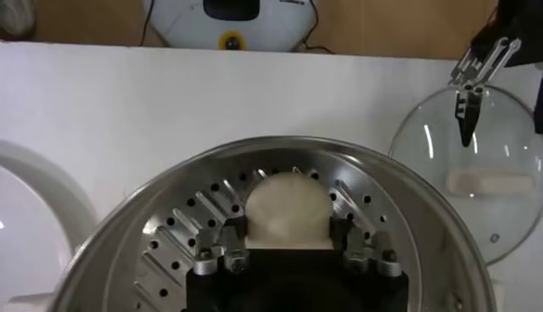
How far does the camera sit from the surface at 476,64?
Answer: ~11.7 inches.
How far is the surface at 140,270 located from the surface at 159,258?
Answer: ~0.7 inches.
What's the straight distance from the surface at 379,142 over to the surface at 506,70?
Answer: ~9.6 inches.
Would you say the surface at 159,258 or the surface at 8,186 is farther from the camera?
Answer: The surface at 8,186.
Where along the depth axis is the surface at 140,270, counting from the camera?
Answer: ~8.9 inches.
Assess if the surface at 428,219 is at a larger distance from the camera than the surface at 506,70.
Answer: No.
